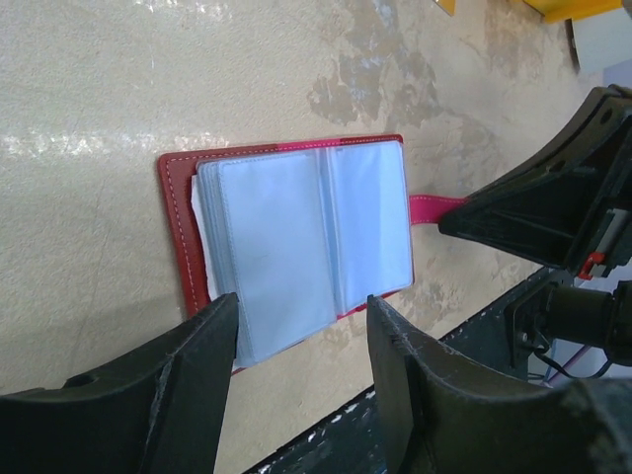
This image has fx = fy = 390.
the red cover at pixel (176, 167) L/R of the fingertips - left
fingertip plane to the red cover - 47 mm
